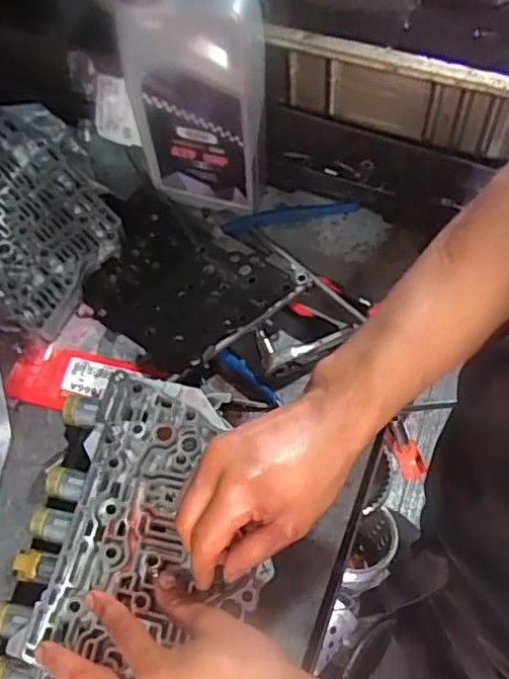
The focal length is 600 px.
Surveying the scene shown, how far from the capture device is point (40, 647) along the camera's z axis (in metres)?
0.366

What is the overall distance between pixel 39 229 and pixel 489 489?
1.636 feet

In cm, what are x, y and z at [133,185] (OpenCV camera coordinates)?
(-12.9, -15.5, 70.2)

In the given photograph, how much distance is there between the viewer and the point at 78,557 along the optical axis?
1.336 ft

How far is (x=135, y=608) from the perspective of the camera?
0.382 metres

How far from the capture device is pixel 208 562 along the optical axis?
13.89 inches

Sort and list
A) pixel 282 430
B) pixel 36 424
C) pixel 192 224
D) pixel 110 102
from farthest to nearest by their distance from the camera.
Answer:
pixel 110 102 → pixel 192 224 → pixel 36 424 → pixel 282 430

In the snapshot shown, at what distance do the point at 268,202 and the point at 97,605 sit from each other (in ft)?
1.515

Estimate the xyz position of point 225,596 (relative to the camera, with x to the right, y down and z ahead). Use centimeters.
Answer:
(-2.1, 17.6, 38.4)

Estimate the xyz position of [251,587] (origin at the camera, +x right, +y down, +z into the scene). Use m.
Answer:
(-0.002, 0.171, 0.387)

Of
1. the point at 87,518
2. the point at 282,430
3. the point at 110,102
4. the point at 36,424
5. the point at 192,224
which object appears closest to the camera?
the point at 282,430

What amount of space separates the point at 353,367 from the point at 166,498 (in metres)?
0.170

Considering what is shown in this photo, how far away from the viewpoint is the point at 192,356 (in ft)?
1.868

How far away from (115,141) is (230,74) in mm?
225

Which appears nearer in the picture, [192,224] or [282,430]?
[282,430]

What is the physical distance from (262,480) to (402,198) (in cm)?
44.1

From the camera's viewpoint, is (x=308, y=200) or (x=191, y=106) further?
(x=308, y=200)

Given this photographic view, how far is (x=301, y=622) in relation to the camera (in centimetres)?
44.5

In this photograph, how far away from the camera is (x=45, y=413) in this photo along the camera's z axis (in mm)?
572

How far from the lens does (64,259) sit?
62.3cm

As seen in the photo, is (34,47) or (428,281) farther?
(34,47)

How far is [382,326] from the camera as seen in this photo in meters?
0.379

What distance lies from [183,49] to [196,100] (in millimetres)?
44
